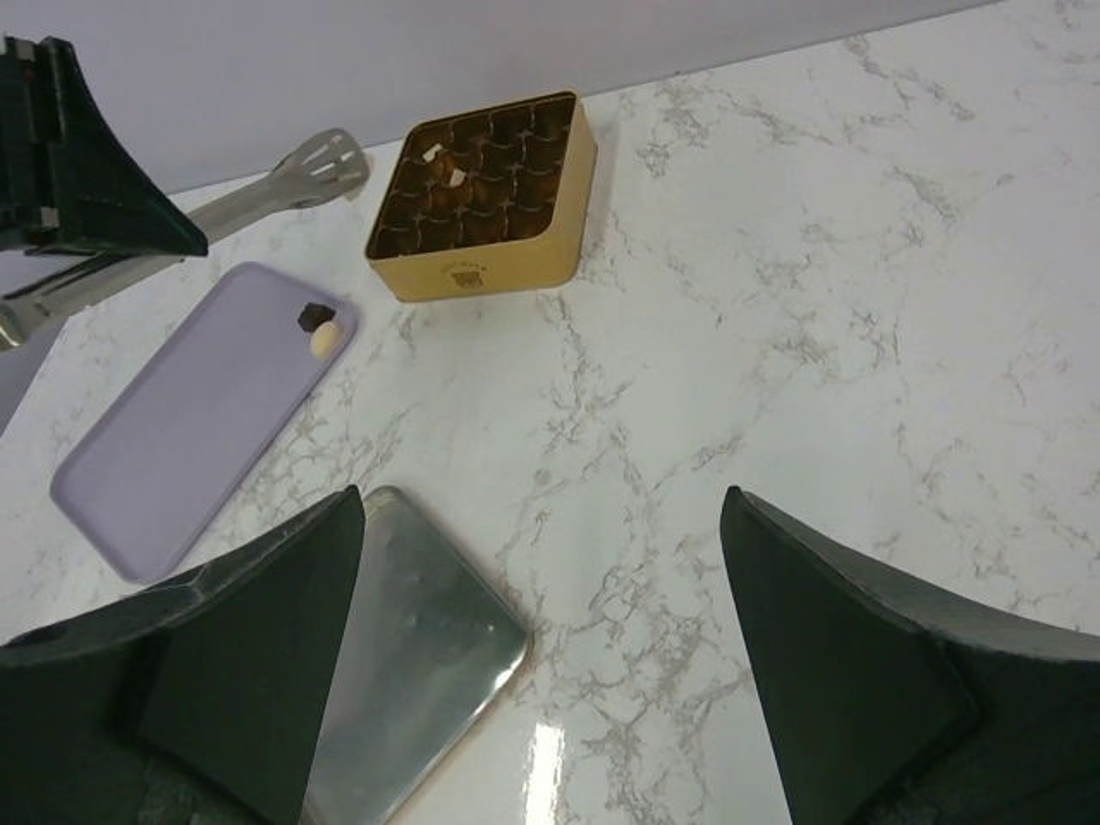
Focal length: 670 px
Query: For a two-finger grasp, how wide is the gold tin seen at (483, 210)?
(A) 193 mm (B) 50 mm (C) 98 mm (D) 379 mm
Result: (A)
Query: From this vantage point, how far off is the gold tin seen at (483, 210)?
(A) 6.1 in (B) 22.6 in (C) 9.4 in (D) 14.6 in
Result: (B)
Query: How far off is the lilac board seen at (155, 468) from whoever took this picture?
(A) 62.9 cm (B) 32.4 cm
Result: (A)
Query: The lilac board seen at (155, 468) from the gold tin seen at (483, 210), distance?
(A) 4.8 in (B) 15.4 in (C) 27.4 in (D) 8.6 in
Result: (B)
